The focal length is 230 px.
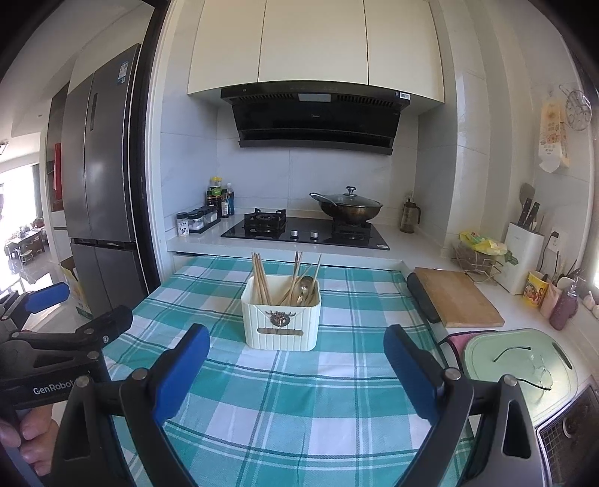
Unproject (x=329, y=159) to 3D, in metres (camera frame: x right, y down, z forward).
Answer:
(0.202, -0.591, 1.264)

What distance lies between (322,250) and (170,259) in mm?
706

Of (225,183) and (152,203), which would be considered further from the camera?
(225,183)

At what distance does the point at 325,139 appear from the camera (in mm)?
1136

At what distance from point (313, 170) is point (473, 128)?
0.930m

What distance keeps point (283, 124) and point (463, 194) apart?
3.132 ft

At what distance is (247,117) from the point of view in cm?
105.7

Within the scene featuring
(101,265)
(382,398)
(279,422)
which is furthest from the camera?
(101,265)

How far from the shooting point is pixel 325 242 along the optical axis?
3.222ft

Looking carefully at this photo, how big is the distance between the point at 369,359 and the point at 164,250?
0.940 meters

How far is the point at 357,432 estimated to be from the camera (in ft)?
0.974

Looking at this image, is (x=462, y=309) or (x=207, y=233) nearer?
(x=462, y=309)

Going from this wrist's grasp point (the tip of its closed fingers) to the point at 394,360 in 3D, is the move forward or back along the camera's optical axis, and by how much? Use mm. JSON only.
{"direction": "back", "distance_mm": 24}

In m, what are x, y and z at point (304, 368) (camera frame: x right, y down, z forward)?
(0.018, 0.227, 0.441)

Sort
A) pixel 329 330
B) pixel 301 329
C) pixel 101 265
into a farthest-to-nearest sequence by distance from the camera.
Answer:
pixel 101 265 → pixel 329 330 → pixel 301 329

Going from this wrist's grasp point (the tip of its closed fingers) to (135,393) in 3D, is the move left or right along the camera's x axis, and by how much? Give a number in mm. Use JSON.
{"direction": "left", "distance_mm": 63}

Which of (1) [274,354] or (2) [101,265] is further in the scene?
(2) [101,265]

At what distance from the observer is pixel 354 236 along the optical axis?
1.051 m

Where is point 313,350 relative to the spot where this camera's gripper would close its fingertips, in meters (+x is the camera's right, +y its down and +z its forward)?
(0.039, 0.169, 0.361)

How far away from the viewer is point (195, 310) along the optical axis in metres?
0.599

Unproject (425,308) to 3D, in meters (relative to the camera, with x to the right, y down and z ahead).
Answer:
(0.362, 0.137, 0.558)

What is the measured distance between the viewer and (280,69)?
30.42 inches

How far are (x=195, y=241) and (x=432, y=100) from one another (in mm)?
1294

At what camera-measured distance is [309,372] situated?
430mm

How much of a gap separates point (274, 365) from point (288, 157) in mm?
1186

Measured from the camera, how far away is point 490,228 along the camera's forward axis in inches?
28.30

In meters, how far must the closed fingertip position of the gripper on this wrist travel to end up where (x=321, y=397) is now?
0.331
